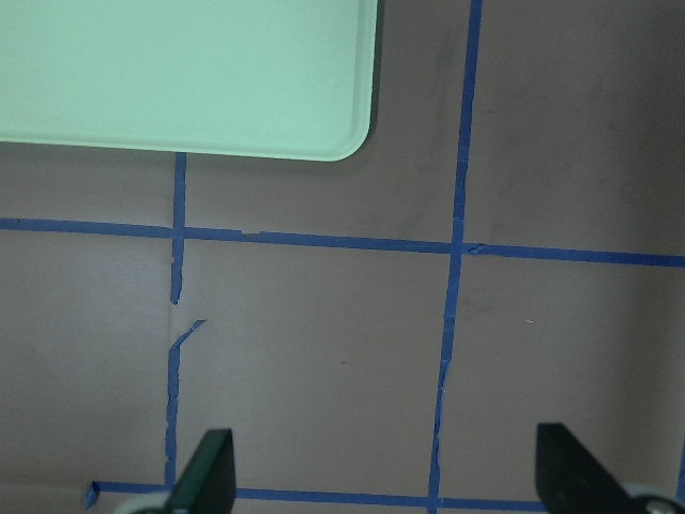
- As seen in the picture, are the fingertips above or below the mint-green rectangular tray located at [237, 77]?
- below
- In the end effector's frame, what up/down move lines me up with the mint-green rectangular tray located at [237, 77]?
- up: 18.1 cm
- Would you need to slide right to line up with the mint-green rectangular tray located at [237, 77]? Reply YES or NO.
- NO
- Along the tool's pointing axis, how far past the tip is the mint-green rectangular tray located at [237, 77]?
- 27.1 cm
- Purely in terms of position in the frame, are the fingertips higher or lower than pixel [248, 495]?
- higher
